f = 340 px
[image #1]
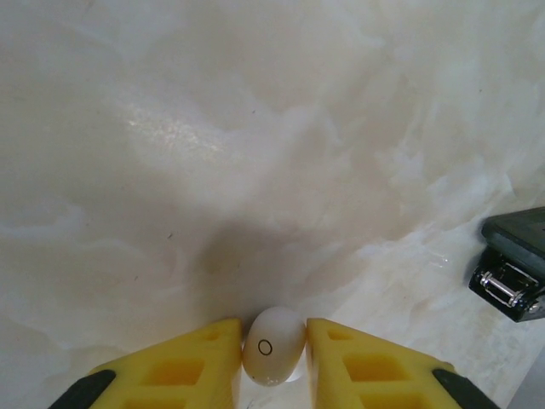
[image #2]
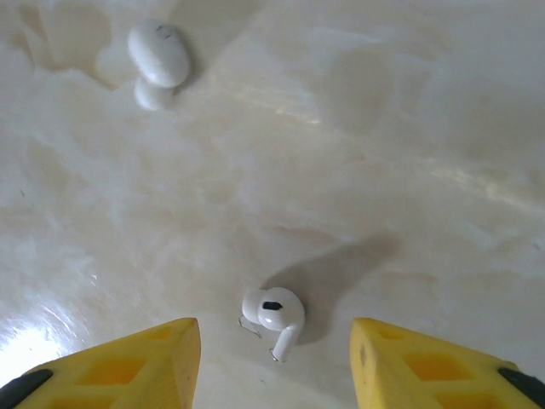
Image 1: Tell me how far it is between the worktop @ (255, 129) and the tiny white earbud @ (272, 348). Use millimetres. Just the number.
54
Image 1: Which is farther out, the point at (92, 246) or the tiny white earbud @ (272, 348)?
tiny white earbud @ (272, 348)
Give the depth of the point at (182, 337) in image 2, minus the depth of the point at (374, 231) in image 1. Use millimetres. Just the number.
-30
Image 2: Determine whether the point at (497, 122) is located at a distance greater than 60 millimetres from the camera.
yes
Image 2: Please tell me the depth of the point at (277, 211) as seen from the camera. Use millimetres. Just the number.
121
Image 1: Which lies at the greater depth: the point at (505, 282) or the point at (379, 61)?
point at (505, 282)
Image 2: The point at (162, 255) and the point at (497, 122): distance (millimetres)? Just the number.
127
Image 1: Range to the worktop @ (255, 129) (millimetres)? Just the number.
73
